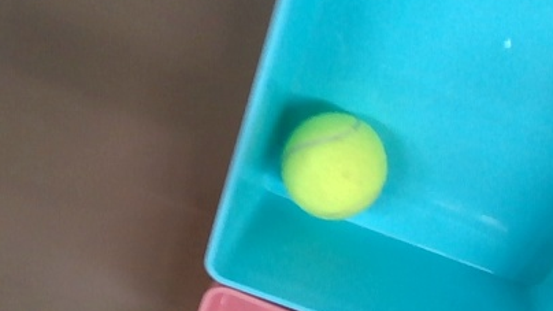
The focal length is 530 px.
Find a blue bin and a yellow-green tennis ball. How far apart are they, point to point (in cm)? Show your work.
Blue bin: at (512, 34), depth ≈ 30.4 cm
Yellow-green tennis ball: at (333, 155), depth ≈ 30.6 cm
Gap across the image ≈ 12.5 cm
Depth gap = 30.6 - 30.4 = 0.2 cm
Straight-line distance = √(gap across the image² + depth gap²) = √(12.5² + 0.2²) = 12.5 cm
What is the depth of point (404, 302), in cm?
34.5
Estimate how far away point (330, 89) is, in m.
0.345
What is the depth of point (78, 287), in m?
0.498
